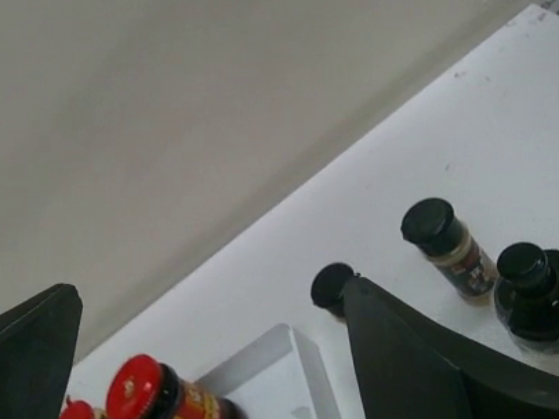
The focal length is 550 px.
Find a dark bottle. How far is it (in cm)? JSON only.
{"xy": [429, 225], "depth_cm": 39.7}
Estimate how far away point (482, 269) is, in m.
0.422
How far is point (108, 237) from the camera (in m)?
0.758
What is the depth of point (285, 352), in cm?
56.2
